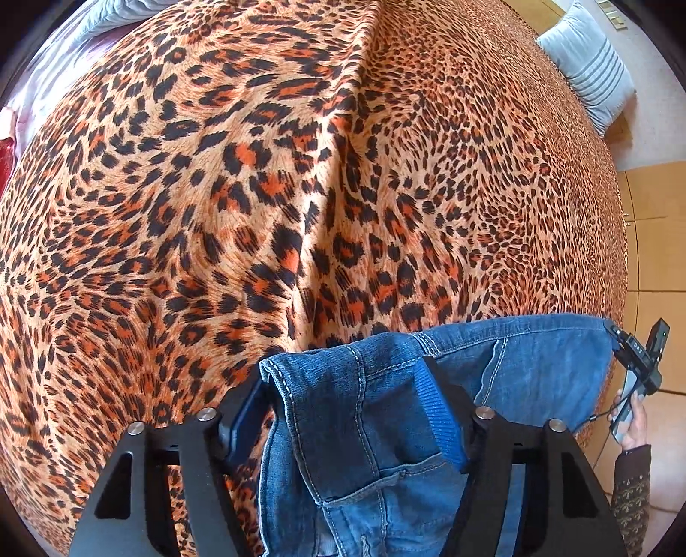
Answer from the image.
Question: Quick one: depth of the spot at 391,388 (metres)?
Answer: 0.132 metres

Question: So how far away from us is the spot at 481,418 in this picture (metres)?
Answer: 0.065 metres

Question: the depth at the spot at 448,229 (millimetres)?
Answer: 178 millimetres

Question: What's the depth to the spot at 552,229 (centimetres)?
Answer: 24.3 centimetres

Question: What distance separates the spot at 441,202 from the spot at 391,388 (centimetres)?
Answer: 13.1 centimetres

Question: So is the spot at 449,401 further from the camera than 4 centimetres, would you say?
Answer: yes

